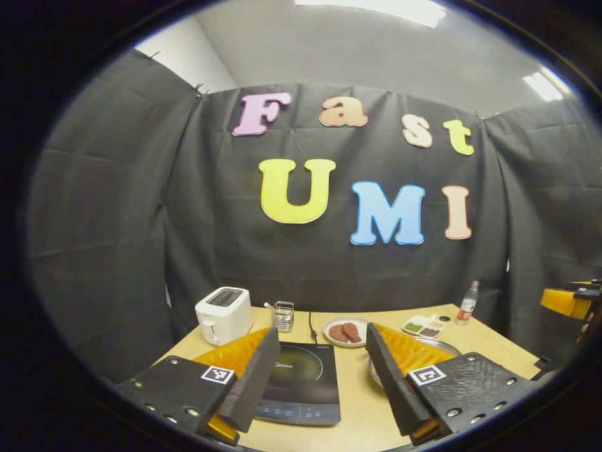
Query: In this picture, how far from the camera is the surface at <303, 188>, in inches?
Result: 36.1
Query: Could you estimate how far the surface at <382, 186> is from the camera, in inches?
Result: 35.2
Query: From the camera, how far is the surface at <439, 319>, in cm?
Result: 67.3
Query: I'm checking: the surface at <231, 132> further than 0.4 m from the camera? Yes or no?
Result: Yes.
